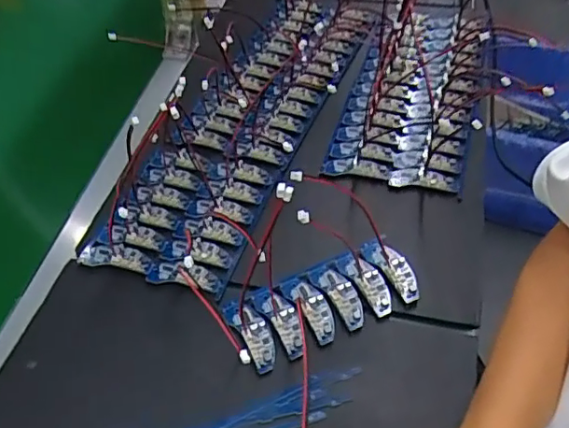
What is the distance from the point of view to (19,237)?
3.270 feet

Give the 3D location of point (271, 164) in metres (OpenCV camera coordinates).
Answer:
(-0.013, -0.051, 0.569)

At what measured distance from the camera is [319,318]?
449 millimetres

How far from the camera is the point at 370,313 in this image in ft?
1.492

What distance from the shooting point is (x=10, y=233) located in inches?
38.68

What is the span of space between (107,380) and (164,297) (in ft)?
0.268

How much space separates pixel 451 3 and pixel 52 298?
1.882 feet

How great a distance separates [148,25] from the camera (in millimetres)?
1273

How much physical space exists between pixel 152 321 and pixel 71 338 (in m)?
0.066

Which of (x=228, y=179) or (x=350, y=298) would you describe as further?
(x=228, y=179)

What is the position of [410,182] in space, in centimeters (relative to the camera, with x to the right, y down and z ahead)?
(12.4, -3.1, 54.5)

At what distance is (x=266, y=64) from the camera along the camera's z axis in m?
0.683

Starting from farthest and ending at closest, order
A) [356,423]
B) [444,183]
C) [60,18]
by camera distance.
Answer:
[60,18] > [444,183] > [356,423]

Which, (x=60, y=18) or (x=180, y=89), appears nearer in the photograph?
(x=180, y=89)

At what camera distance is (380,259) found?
492mm

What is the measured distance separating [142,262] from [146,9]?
34.16 inches

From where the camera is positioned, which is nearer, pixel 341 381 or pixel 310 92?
pixel 341 381

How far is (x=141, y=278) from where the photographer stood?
488 mm

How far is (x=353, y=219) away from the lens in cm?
53.2

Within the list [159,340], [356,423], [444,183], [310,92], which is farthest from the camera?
[310,92]

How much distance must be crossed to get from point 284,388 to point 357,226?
6.95 inches

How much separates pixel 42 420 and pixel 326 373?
214 mm

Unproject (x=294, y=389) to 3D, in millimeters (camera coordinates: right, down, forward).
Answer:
(7, 133, 421)
